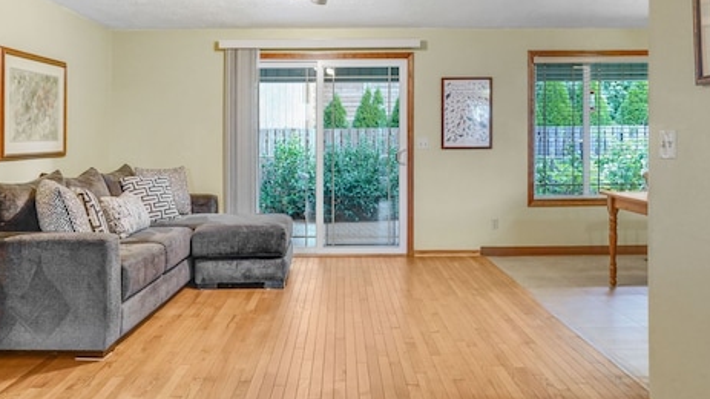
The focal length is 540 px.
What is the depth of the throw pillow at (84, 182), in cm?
444.5
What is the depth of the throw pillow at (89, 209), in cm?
373.0
